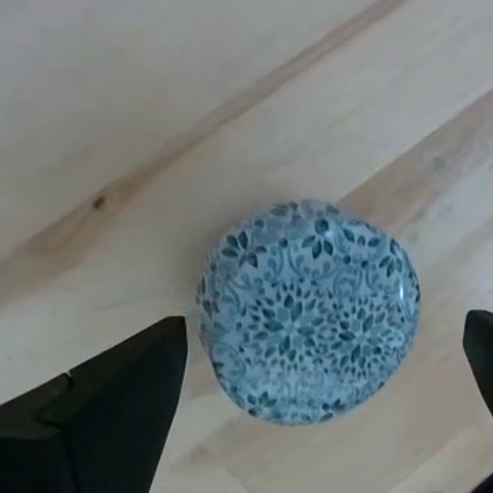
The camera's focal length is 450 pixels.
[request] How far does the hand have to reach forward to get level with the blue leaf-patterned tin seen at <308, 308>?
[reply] 0.3 in.
